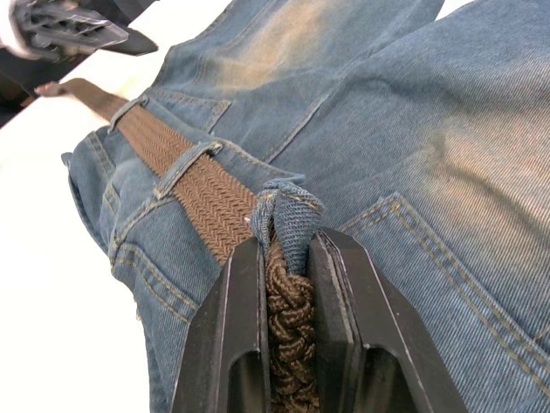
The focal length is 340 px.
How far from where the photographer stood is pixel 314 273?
72mm

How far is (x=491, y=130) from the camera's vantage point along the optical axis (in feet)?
0.434

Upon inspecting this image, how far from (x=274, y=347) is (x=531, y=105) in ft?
0.440

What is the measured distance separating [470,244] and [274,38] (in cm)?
25.9

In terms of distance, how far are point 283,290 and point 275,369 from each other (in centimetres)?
1.6

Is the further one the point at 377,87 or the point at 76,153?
the point at 76,153

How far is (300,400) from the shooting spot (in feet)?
0.228

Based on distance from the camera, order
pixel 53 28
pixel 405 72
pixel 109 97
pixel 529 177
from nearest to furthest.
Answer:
pixel 529 177 → pixel 405 72 → pixel 53 28 → pixel 109 97

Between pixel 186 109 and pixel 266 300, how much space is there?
0.248 metres

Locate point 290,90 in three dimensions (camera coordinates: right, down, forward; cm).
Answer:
(1.0, -8.0, 23.0)

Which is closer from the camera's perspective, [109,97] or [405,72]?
[405,72]

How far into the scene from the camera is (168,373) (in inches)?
5.05

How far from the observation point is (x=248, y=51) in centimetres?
30.7

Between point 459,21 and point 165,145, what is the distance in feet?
0.601

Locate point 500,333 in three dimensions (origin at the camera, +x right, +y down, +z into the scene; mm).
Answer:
(63, 35, 93)

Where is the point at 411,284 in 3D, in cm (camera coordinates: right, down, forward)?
(4.4, 2.5, 10.9)

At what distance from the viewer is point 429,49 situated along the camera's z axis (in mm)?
163

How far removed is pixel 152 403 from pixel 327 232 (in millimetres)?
106

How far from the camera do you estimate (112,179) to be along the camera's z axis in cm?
24.6

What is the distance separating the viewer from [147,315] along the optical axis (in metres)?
0.148

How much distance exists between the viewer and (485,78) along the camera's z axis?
13.8 cm

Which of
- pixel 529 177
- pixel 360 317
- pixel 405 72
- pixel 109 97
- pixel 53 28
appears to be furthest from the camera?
pixel 109 97

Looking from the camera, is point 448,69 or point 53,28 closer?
point 448,69
